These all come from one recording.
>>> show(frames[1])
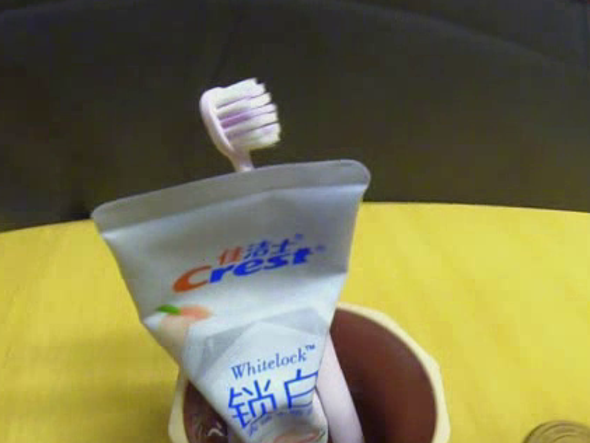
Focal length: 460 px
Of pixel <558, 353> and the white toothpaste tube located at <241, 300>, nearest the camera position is the white toothpaste tube located at <241, 300>.
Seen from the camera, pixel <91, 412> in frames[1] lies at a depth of 238 millimeters.
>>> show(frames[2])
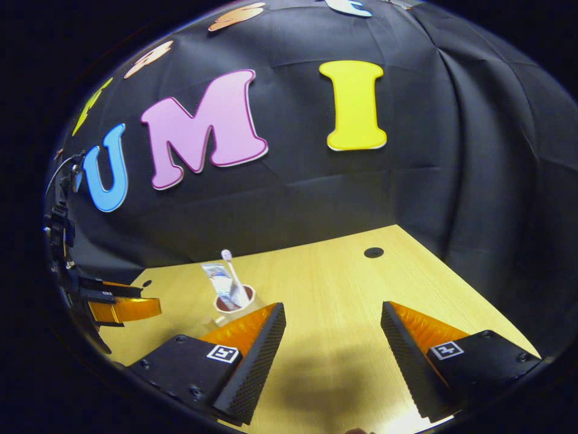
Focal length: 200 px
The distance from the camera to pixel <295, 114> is 429 millimeters.
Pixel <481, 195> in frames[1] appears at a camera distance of 466 millimeters.
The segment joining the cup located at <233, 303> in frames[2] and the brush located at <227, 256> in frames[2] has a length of 94 millimeters.
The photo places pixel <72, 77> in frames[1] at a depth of 290 millimeters.
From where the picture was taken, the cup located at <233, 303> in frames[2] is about 299 millimeters away.
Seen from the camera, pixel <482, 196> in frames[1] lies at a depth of 468 millimeters.
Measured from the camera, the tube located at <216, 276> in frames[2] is 301 millimeters away.
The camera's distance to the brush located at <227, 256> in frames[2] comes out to 325 millimeters.
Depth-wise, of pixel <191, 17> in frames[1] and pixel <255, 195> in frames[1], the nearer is pixel <255, 195> in frames[1].
